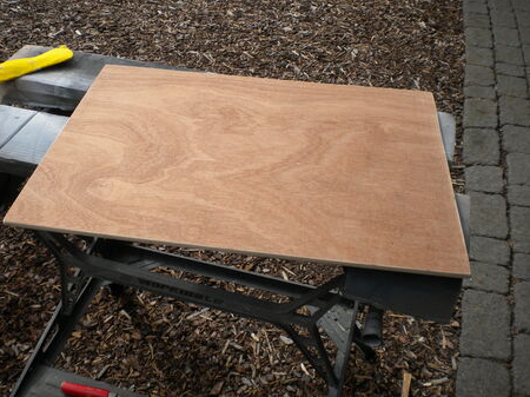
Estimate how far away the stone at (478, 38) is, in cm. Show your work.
Opposite edges: (464, 37), (491, 37)
Actual span ≈ 15.0 cm
Span in the image = 491 − 464 = 27 px
Focal length ≈ 600 px
Distance from the camera = focal length × actual span ÷ span in the image = 600 × 15.0 ÷ 27 = 333.3 cm
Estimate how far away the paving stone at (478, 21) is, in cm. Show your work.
Opposite edges: (463, 20), (489, 21)
Actual span ≈ 15.2 cm
Span in the image = √((489 − 463)² + (21 − 20)²) = 26 px
Distance from the camera = focal length × actual span ÷ span in the image = 600 × 15.2 ÷ 26 = 350.8 cm
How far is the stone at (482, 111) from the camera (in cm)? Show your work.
Opposite edges: (463, 113), (496, 113)
Actual span ≈ 15.2 cm
Span in the image = 496 − 463 = 33 px
Distance from the camera = focal length × actual span ÷ span in the image = 600 × 15.2 ÷ 33 = 276.4 cm
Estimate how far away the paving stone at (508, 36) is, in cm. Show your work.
Opposite edges: (493, 36), (518, 36)
Actual span ≈ 13.7 cm
Span in the image = 518 − 493 = 25 px
Distance from the camera = focal length × actual span ÷ span in the image = 600 × 13.7 ÷ 25 = 328.8 cm
